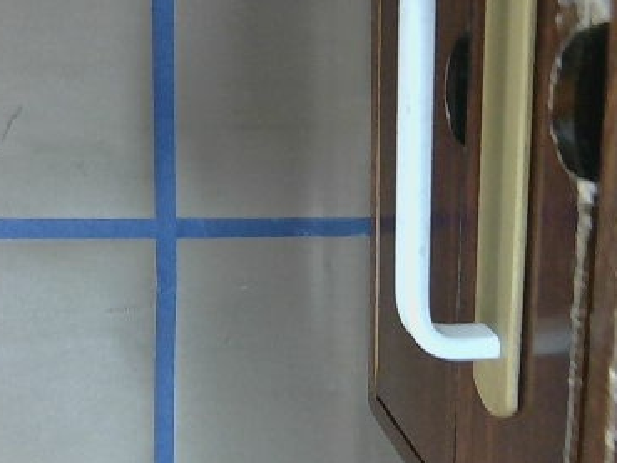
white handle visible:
Yes.
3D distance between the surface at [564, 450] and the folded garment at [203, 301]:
Folded garment not visible.
